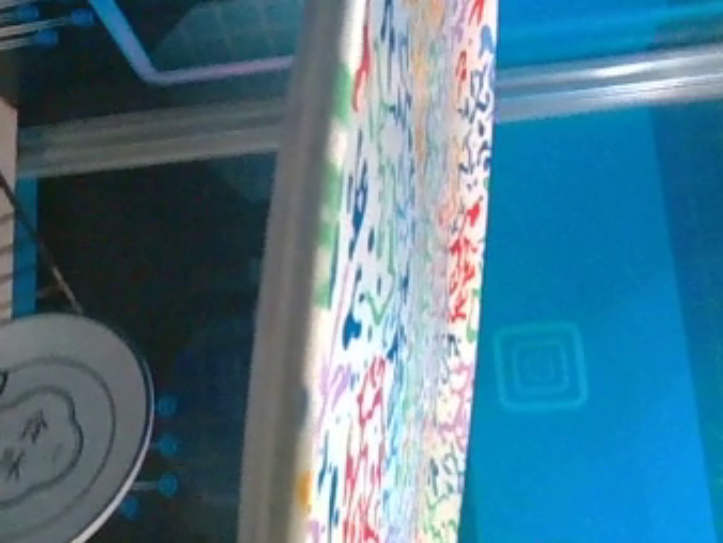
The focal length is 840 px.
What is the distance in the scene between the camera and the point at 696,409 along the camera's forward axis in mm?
741

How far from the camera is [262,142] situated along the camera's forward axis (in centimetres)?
82.7

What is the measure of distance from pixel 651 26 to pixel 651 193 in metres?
0.144

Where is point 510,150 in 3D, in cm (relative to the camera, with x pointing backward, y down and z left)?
(-81.2, -11.3, -13.6)

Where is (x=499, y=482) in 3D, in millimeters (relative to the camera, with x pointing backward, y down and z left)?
(-739, 183, -117)

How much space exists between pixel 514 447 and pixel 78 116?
1.708 ft

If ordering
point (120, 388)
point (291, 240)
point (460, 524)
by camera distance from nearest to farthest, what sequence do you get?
point (291, 240) → point (120, 388) → point (460, 524)

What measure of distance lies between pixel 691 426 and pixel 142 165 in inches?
22.26

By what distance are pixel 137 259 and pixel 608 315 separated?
1.458 ft

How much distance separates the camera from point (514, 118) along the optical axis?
2.684 ft

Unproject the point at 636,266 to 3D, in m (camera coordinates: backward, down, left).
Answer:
(-0.776, -0.004, -0.239)

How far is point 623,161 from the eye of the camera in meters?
0.800

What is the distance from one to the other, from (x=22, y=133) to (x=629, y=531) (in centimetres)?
67.5

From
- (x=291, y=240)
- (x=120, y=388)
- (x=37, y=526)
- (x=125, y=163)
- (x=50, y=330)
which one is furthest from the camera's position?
(x=125, y=163)

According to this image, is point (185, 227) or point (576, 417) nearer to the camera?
point (576, 417)

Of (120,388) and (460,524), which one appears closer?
(120,388)

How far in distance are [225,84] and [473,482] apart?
427mm

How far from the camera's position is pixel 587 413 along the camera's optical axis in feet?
2.454

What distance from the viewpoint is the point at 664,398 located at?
2.445 ft

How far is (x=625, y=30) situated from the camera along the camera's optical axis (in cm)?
76.6

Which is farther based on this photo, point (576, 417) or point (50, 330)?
point (576, 417)

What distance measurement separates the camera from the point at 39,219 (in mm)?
836

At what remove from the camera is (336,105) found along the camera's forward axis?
0.068 metres
